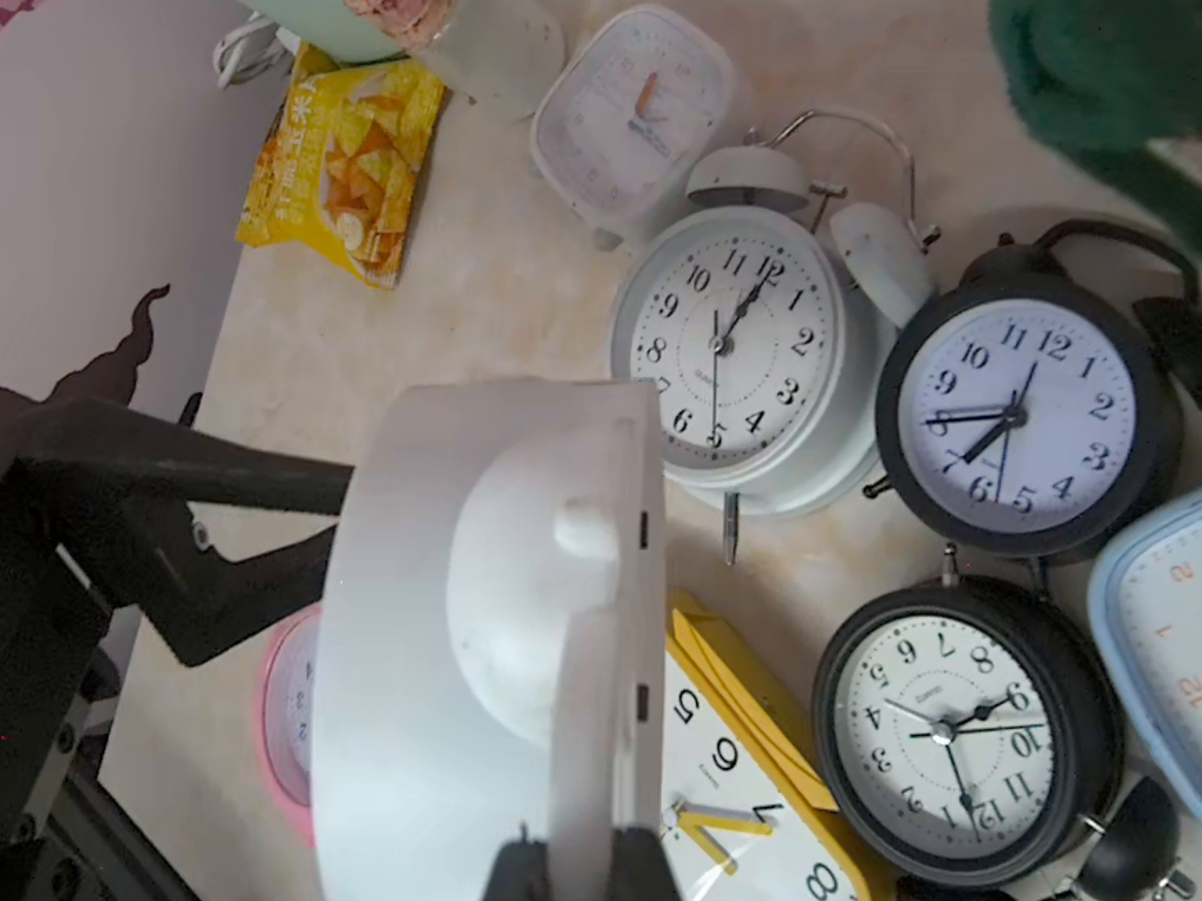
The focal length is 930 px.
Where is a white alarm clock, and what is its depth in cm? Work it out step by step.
Location: (760, 304)
Endpoints: (700, 165), (873, 459)
Span in pixels = √((873 − 700)² + (459 − 165)²) = 341 px
Actual span ≈ 12.6 cm
Distance = focal length × actual span / span in pixels = 930 × 12.6 / 341 = 34.4 cm
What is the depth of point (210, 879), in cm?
56.4
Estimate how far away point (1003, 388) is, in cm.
30.9
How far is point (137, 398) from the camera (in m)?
0.705
